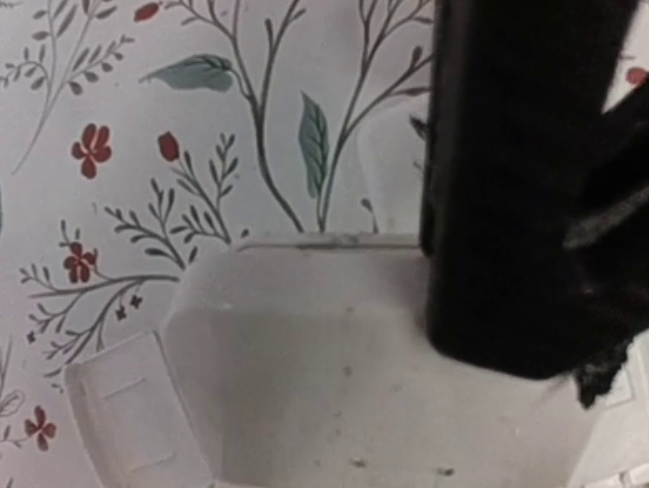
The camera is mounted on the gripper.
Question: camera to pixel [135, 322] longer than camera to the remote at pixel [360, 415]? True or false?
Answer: true

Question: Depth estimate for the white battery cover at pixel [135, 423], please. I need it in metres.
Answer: around 0.157 metres

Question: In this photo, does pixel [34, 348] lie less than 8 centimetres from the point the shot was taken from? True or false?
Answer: false

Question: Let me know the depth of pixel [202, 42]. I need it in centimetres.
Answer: around 16.4 centimetres

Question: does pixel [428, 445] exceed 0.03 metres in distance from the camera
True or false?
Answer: true

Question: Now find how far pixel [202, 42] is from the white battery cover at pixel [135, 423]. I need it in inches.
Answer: around 4.5 inches

